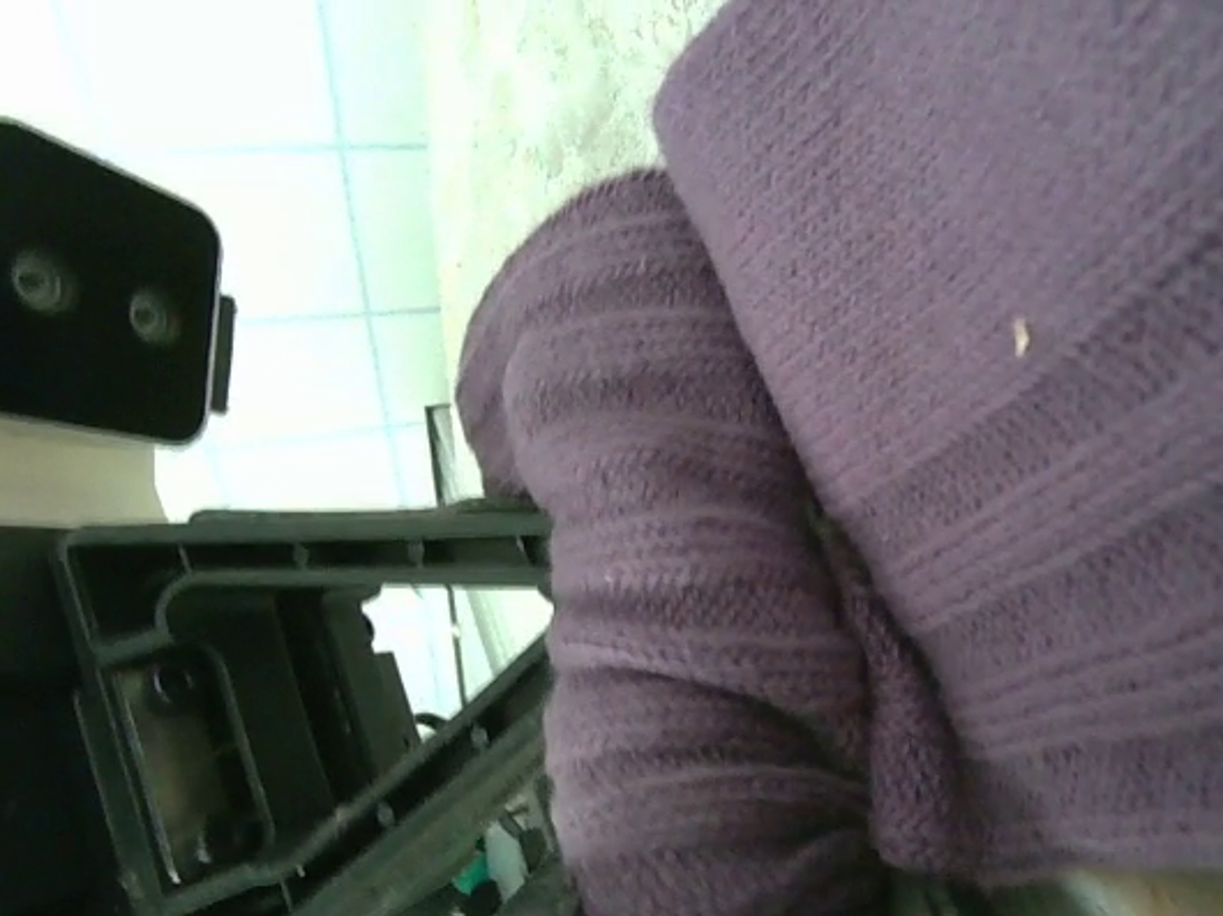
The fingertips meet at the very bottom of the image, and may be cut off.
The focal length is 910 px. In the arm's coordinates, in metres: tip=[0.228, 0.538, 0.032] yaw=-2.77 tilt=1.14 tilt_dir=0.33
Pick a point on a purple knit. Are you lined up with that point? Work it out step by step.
Purple knit: pixel (748, 716)
Going straight down, the gripper lands at: (926, 824)
Error right in the picture: about 0.003 m
Error up in the picture: about 0.024 m
Picture right, in the arm's axes = (cos(yaw), sin(yaw)) = (cos(-2.77), sin(-2.77)) = (-0.932, -0.363)
Picture up, in the arm's axes = (-sin(yaw), cos(yaw)) = (0.363, -0.932)
Move = error right * picture right + error up * picture up = 0.003 * (-0.932, -0.363) + 0.024 * (0.363, -0.932) = (0.006, -0.023) m
Goal = tip + move = (0.228, 0.538) + (0.006, -0.023) = (0.234, 0.515) m
Distance to move = sqrt(0.006^2 + (-0.023)^2) = 0.024 m
Lined up (within 0.02 m)? 0.024 >= 0.02, so no
